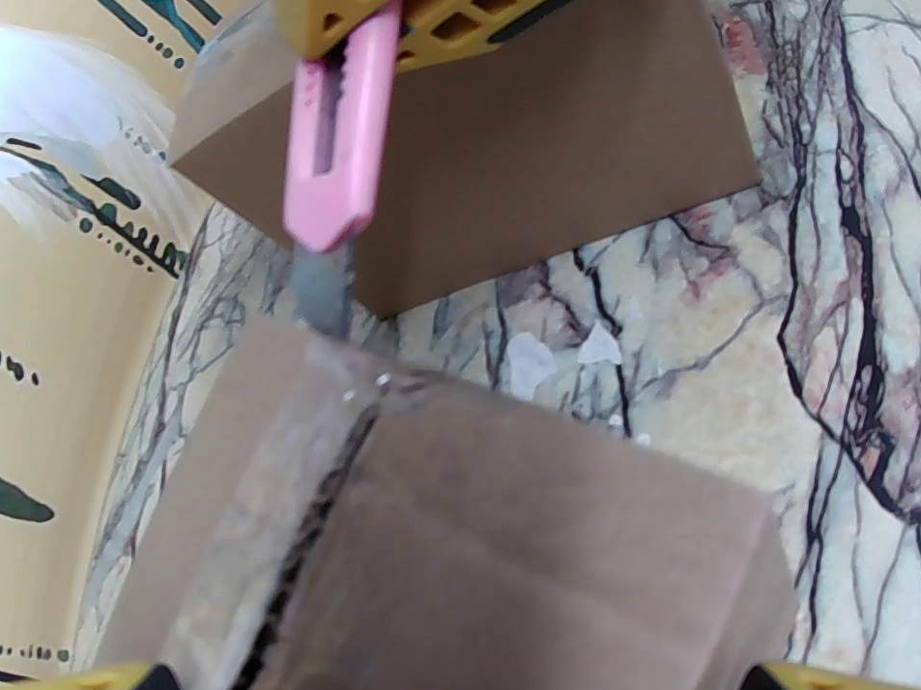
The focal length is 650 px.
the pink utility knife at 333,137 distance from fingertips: 0.115 m
